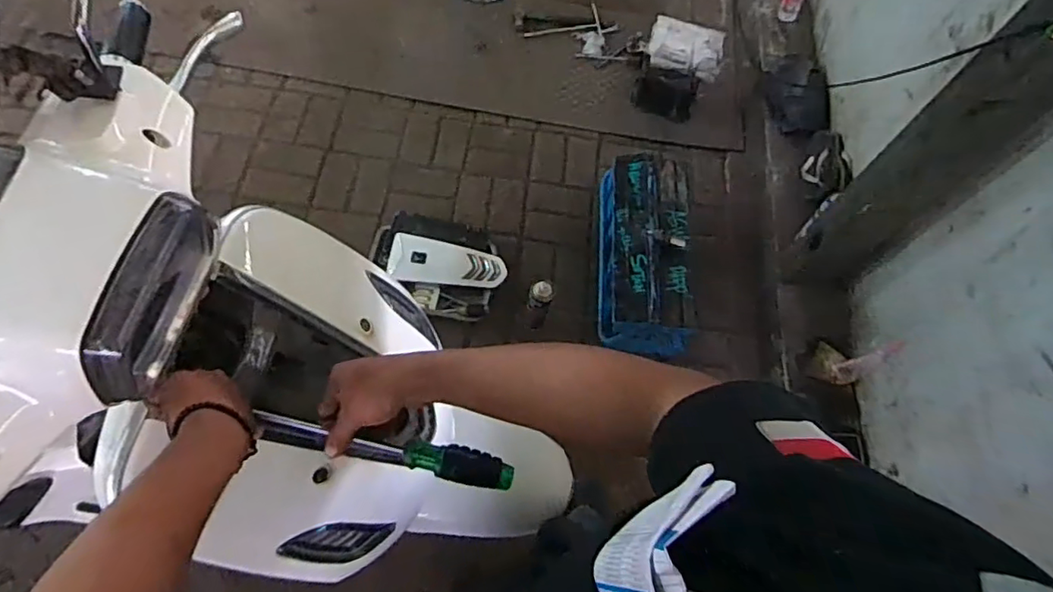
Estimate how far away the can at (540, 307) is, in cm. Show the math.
Edges: (541, 280), (536, 329)
Actual span ≈ 12.8 cm
Apparent span = √((541 − 536)² + (329 − 280)²) = 49 px
Focal length ≈ 600 px
Distance = focal length × actual span ÷ apparent span = 600 × 12.8 ÷ 49 = 156.7 cm
